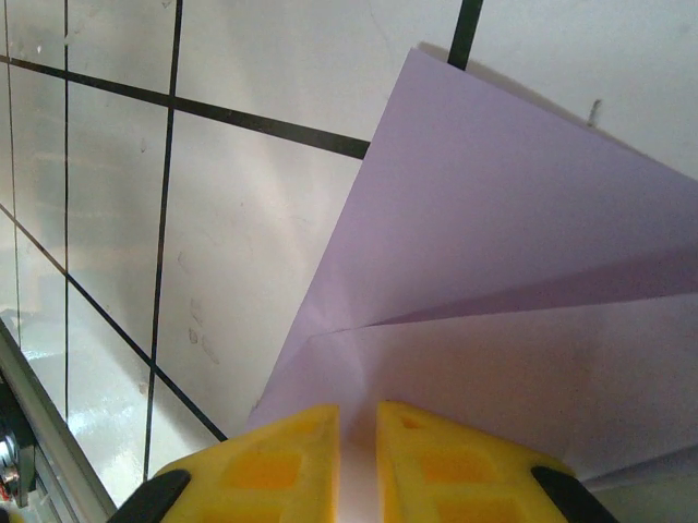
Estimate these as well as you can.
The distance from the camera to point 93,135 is 18.5 cm.
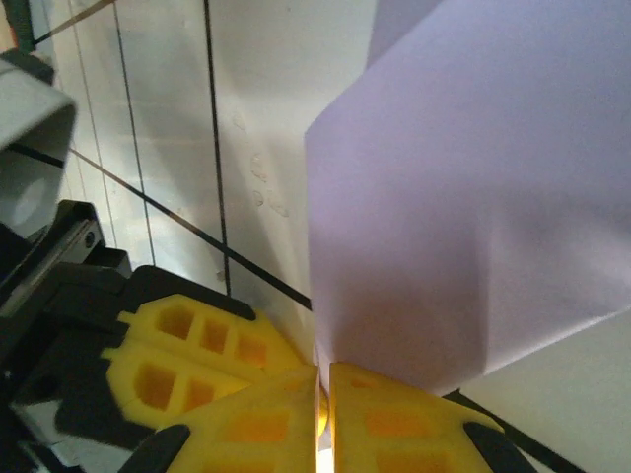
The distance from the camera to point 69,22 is 26.8 cm.
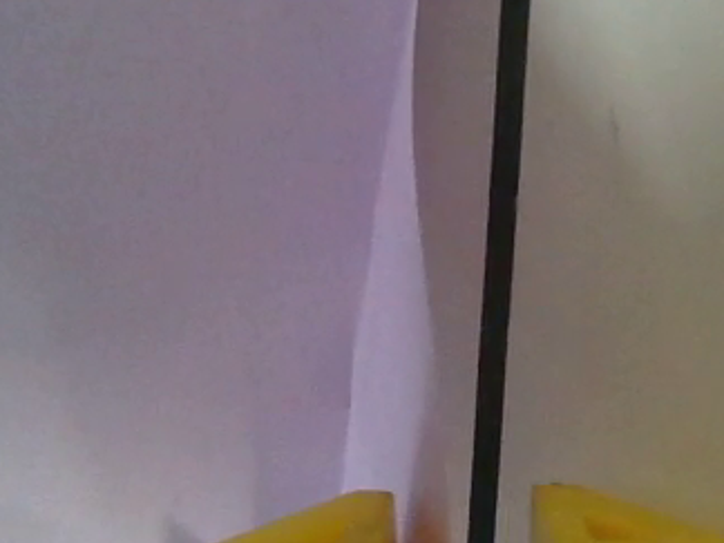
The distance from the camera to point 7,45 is 15.0 cm.
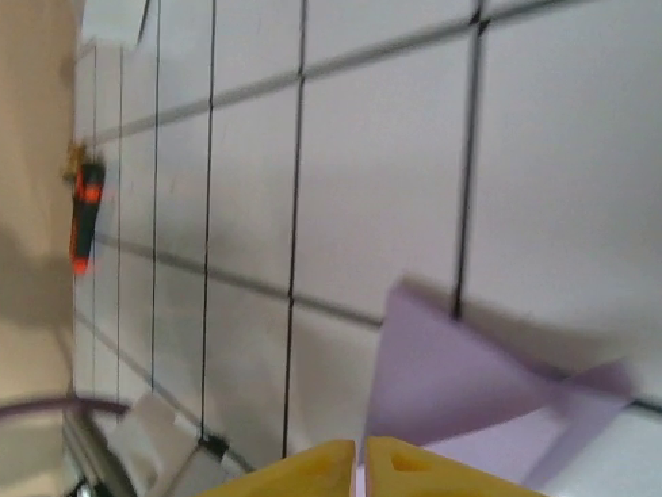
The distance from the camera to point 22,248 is 68.3 cm.
